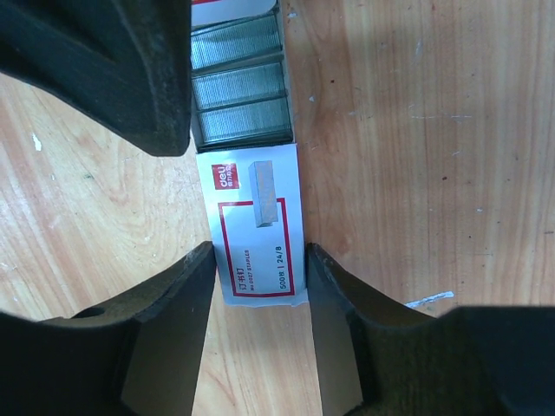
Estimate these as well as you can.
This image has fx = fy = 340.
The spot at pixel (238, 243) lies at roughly 14 cm from the camera.
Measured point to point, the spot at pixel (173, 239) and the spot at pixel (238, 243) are 4 cm apart.
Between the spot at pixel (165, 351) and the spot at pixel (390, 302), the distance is 6 cm.
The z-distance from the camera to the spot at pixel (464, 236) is 14 cm.
